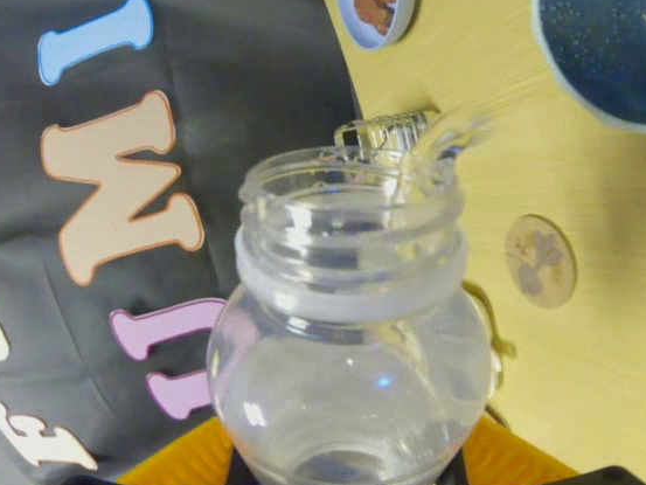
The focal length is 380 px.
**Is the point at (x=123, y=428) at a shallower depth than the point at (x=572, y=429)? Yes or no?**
no

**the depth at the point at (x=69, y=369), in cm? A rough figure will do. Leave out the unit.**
68

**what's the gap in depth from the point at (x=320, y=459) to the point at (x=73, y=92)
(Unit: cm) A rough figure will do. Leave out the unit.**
54

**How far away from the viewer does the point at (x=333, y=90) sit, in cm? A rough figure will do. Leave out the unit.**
68

